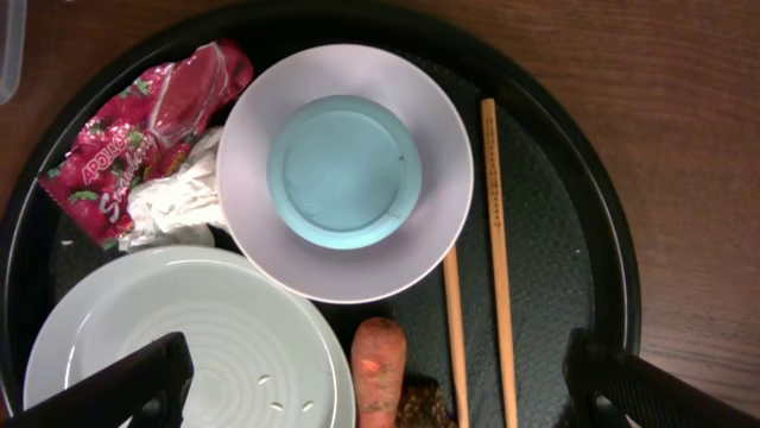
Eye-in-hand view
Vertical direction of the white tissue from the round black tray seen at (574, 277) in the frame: up
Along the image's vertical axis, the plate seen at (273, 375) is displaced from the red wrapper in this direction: down.
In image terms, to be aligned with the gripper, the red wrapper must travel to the right.
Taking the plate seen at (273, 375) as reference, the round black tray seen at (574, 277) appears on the right side in the photo.
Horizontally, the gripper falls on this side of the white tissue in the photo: right
